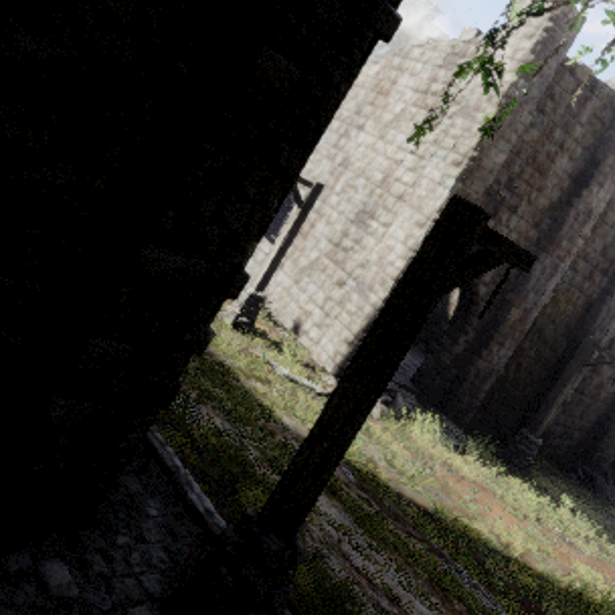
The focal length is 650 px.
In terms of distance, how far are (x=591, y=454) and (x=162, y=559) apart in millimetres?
24872

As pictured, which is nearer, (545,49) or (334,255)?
(545,49)

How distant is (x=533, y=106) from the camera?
18261 mm

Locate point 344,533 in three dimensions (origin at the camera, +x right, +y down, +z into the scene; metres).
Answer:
(0.54, 3.55, 11.72)

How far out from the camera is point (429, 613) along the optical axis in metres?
11.1

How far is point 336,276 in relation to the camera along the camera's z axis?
21159mm

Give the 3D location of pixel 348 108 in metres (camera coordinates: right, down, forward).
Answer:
(1.51, -7.38, 23.09)

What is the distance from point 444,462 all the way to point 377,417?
75.5 inches

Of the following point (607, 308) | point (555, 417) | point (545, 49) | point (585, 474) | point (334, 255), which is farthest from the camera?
point (585, 474)

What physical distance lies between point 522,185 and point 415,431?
8068 mm

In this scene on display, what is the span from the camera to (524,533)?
16612 millimetres

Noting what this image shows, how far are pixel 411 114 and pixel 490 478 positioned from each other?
427 inches

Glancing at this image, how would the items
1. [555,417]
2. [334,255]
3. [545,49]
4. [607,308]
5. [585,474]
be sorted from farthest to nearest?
[585,474] > [555,417] > [607,308] > [334,255] > [545,49]

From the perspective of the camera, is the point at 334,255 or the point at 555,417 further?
the point at 555,417

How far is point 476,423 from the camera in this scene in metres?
24.5

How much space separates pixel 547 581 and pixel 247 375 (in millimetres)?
7307

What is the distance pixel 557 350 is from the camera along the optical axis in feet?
81.1

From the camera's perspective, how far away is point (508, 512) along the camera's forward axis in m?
17.4

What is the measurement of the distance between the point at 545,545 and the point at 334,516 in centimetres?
651

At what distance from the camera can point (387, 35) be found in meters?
5.99

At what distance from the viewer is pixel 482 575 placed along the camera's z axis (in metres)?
13.3

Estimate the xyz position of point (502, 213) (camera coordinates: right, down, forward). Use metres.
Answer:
(5.89, -3.02, 20.27)

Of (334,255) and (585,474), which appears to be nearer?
(334,255)
